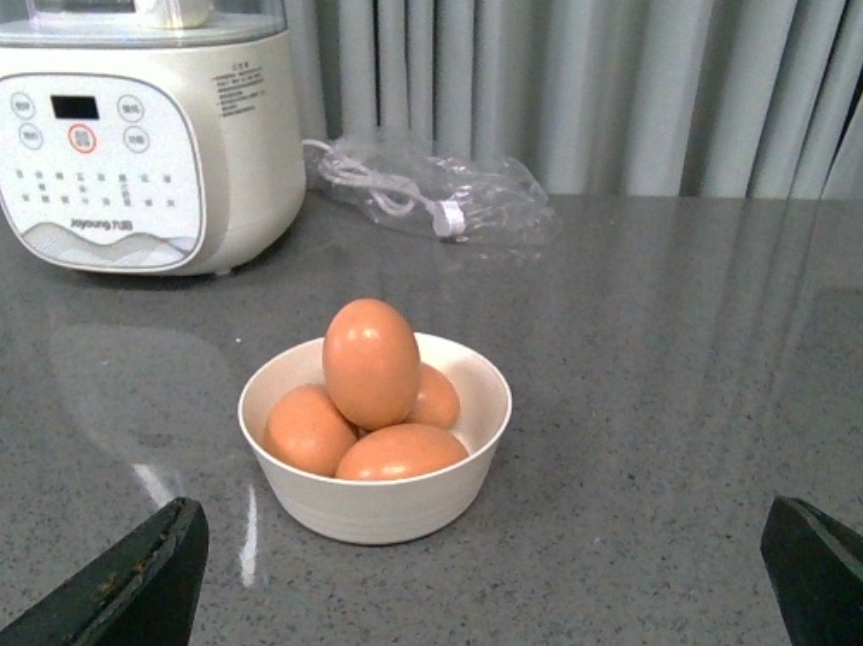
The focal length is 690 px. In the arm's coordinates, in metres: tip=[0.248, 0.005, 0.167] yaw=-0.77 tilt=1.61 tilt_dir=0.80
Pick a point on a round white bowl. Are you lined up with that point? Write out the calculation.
Round white bowl: pixel (383, 500)
Where the gripper would land if lowered vertically: below the picture
Error right in the picture: about -0.023 m
Error up in the picture: about 0.128 m
Picture right, in the arm's axes = (cos(yaw), sin(yaw)) = (cos(-0.77), sin(-0.77)) = (0.718, -0.696)
Picture up, in the arm's axes = (-sin(yaw), cos(yaw)) = (0.696, 0.718)
Move = error right * picture right + error up * picture up = -0.023 * (0.718, -0.696) + 0.128 * (0.696, 0.718) = (0.073, 0.108) m
Goal = tip + move = (0.248, 0.005) + (0.073, 0.108) = (0.321, 0.113) m
Length of the move = sqrt(0.073^2 + 0.108^2) = 0.130 m
Lined up (within 0.02 m)? 0.130 >= 0.02, so no
